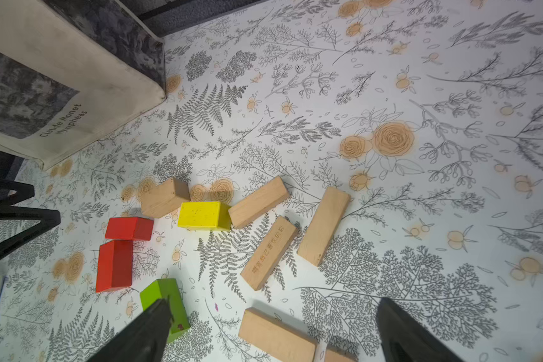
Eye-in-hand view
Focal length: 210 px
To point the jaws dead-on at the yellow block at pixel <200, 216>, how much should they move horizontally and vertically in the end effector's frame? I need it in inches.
Left 3.4in / down 2.2in.
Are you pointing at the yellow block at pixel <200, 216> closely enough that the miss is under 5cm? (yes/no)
No.
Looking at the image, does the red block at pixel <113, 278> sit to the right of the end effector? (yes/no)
No.
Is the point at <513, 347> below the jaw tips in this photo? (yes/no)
Yes.
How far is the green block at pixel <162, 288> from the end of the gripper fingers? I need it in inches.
8.4in.
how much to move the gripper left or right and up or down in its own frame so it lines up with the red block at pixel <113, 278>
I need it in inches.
Left 8.3in / down 5.5in.
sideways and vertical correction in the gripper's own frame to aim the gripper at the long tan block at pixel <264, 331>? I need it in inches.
Left 0.3in / down 4.8in.
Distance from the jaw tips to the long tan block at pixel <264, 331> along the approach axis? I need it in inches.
2.6in.
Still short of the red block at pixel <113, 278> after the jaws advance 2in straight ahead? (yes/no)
Yes.
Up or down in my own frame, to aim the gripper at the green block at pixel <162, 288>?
Down.
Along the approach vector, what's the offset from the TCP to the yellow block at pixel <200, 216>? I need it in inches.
6.1in.
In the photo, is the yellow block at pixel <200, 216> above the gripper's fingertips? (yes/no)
Yes.
